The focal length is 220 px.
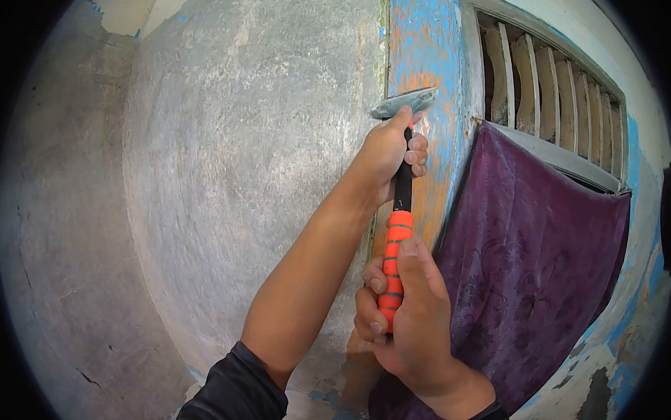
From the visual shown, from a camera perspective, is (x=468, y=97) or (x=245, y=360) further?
(x=468, y=97)

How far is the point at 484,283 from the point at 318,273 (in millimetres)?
325

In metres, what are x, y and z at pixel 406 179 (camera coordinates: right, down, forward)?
(0.075, -0.032, 0.225)

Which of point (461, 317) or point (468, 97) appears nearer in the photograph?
point (468, 97)

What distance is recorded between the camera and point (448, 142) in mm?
317

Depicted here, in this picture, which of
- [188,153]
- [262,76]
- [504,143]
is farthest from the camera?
[188,153]

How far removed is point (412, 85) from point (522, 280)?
41.3 centimetres

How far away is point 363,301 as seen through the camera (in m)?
0.181

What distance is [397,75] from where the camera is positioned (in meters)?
0.300

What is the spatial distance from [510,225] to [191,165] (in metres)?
0.635

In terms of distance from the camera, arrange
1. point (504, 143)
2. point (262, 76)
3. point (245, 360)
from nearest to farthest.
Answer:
point (245, 360)
point (504, 143)
point (262, 76)

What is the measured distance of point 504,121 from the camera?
0.314m

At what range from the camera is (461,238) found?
1.020 feet

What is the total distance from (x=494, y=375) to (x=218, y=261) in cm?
80.5

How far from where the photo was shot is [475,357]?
1.164ft

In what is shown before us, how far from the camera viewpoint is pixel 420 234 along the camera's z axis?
0.360 meters

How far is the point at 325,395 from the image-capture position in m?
0.546

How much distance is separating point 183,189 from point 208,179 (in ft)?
0.291

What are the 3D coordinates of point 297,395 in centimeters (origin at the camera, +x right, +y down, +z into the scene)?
(-13.5, 64.1, 56.8)

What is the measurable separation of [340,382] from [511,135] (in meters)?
0.740

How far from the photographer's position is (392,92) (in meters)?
0.309

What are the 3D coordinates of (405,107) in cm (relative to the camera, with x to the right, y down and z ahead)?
(8.8, -13.1, 25.2)

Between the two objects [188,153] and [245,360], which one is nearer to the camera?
[245,360]
